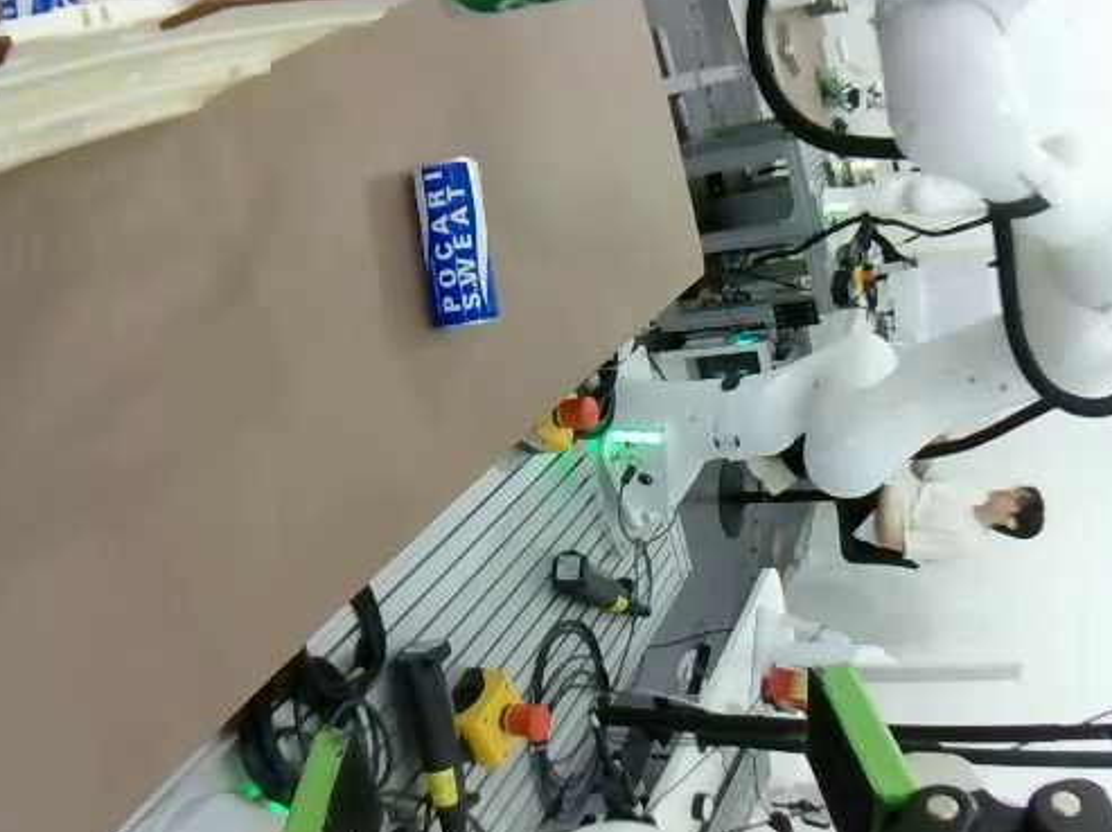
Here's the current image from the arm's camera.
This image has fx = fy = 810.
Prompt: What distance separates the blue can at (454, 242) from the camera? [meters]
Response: 0.616 m

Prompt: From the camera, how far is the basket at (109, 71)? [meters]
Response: 0.255 m

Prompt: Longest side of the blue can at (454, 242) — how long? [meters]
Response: 0.133 m

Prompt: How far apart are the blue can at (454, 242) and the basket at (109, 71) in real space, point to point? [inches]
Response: 14.7 in

